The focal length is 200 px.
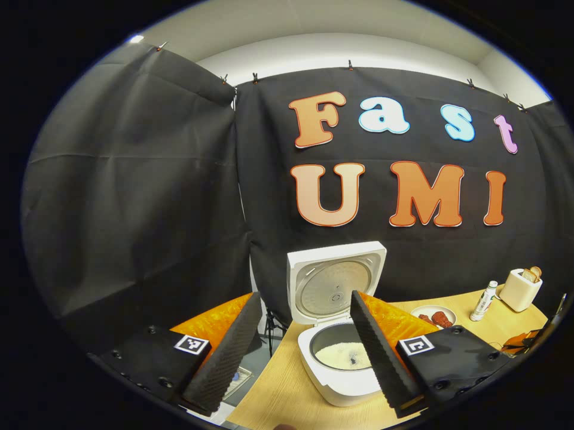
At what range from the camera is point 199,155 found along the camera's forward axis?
2.155 feet

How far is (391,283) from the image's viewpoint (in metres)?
0.707

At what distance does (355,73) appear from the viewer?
0.636 m

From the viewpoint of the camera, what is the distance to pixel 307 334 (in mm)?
406

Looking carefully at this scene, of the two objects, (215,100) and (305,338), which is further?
(215,100)

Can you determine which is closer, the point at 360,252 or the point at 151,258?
the point at 360,252

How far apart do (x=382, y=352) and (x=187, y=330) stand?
0.366 ft

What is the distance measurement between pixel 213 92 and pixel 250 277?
3.663ft

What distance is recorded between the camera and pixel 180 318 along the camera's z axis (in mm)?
512

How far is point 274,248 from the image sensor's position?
92.7cm

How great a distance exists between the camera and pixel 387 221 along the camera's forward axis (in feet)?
2.265

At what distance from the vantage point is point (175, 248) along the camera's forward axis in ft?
1.810

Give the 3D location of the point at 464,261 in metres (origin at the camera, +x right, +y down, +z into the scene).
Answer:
(0.799, 0.245, 0.560)

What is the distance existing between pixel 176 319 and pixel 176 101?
894 mm

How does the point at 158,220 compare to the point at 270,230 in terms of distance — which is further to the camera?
the point at 270,230

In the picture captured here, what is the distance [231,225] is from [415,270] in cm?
86.1

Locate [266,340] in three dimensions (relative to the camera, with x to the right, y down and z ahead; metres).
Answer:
(-0.177, 1.051, 1.126)

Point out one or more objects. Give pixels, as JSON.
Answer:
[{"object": "rice cooker", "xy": [341, 334]}, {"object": "tabletop", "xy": [287, 394]}]
